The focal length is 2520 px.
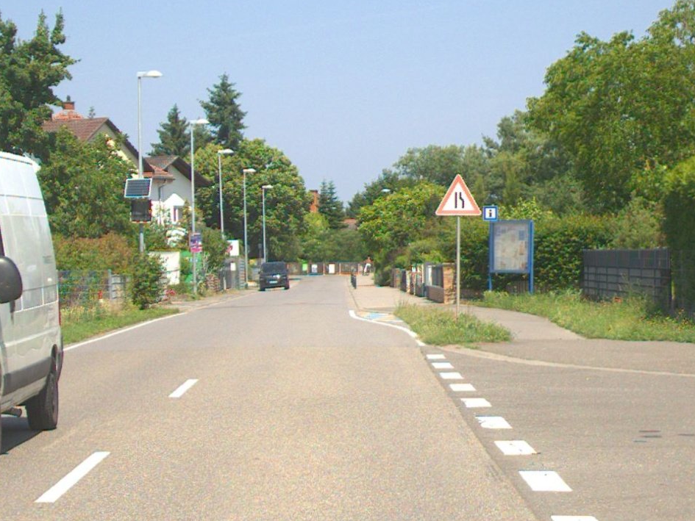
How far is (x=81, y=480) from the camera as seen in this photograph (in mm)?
16716

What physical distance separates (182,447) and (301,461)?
173 centimetres

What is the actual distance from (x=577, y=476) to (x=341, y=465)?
1.86m

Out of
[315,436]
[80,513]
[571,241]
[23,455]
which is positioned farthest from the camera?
[571,241]

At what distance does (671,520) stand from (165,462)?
4.92m

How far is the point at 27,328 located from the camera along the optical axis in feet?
63.7

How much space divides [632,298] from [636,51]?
19.1 m

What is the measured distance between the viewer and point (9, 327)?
62.1 ft

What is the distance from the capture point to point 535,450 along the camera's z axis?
19.4 metres

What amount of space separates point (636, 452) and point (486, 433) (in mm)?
2204

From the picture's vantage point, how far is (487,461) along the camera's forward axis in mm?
18475

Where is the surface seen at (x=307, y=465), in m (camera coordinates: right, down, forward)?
(-0.29, 1.46, 18.06)

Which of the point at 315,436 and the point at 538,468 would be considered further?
the point at 315,436

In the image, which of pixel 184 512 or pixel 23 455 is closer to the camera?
pixel 184 512

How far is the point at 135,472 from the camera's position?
17.5m

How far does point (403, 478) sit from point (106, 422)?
6.18 m

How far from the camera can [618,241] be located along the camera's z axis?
72840mm

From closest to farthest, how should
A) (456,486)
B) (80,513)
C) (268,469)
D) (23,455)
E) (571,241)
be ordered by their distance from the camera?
(80,513) < (456,486) < (268,469) < (23,455) < (571,241)

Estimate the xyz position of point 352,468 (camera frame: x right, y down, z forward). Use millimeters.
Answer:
(35, 1455, 17702)

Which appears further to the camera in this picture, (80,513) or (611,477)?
(611,477)

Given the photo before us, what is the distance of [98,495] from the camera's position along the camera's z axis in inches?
618

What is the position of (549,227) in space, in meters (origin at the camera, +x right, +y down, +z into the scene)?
(5.77, -0.94, 72.03)

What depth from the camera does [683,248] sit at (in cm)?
5542
